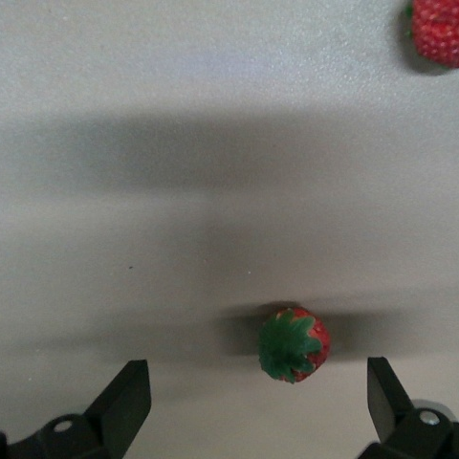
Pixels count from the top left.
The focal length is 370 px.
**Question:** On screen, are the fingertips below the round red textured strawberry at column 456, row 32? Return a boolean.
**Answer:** true

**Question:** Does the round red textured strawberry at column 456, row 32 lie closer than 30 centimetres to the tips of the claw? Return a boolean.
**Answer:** true

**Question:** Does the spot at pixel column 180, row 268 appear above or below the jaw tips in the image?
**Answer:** above

